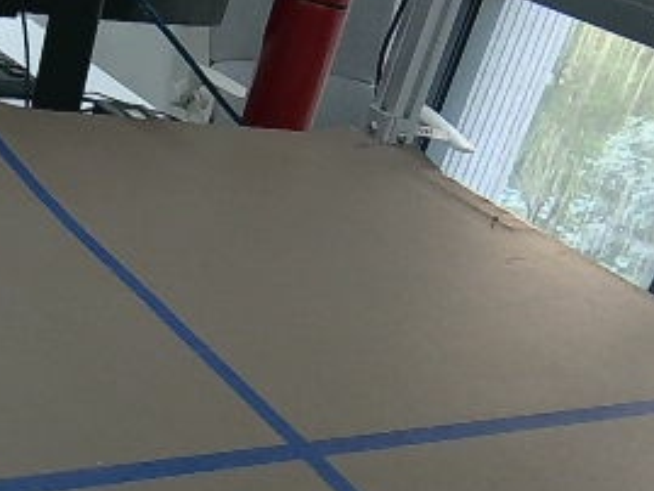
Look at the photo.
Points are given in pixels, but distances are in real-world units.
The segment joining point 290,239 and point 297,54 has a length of 330 mm.
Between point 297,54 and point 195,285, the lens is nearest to point 195,285.
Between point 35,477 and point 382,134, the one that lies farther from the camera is point 382,134.
